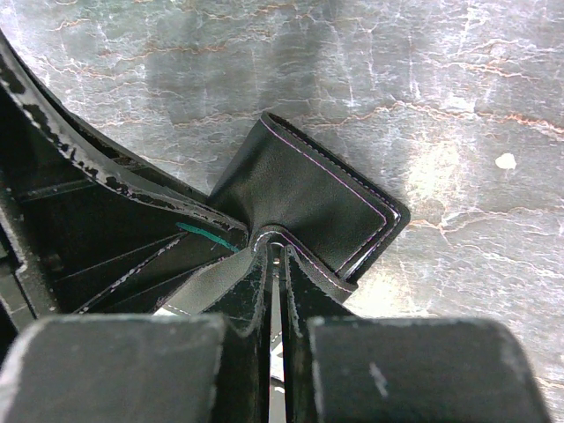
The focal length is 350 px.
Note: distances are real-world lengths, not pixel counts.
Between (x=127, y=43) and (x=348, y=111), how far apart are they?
11.2 centimetres

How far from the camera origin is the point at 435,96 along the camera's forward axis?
13.7 cm

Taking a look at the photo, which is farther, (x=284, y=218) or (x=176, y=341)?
(x=284, y=218)

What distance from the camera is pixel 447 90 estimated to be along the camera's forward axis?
5.33 inches

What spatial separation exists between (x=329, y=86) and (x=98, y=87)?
0.392 ft

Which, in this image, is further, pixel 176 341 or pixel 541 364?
pixel 541 364

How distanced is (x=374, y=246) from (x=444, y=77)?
2.85 inches

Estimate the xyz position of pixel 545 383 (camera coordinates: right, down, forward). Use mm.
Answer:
(121, 78, 157)

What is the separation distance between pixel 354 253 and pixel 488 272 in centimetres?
6.0

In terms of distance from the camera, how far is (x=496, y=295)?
0.152m

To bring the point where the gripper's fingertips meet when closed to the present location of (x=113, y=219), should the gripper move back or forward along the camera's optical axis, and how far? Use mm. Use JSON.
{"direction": "back", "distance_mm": 48}

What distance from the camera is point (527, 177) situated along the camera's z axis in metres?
0.136

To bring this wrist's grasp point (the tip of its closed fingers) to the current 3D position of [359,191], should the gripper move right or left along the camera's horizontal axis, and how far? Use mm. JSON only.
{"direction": "right", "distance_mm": 34}

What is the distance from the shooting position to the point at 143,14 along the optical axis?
0.160 m

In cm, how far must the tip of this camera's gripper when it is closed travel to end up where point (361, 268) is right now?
3.8

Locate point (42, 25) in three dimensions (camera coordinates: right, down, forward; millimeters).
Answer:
(-122, -96, 176)

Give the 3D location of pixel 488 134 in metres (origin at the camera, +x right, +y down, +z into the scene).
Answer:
(0.083, -0.031, 0.136)

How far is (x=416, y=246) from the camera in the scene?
0.155 meters

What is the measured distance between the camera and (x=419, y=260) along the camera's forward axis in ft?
0.514

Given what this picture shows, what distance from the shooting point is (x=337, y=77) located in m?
0.145

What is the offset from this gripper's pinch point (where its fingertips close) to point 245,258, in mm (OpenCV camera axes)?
(-15, 5, 18)

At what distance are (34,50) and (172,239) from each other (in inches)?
5.68

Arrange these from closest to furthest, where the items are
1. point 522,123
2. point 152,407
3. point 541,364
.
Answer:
point 152,407 < point 522,123 < point 541,364

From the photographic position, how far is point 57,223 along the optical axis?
0.089 metres

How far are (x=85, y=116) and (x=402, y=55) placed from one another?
0.161 m

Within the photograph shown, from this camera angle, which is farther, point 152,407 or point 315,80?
point 315,80

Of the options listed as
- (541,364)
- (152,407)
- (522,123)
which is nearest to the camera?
(152,407)
